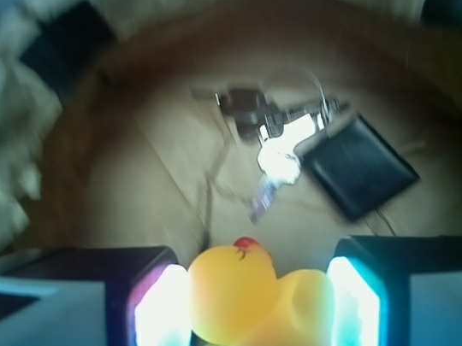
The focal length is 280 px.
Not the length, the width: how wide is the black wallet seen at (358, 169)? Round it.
0.04 m
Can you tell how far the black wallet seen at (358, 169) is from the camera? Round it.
0.15 m
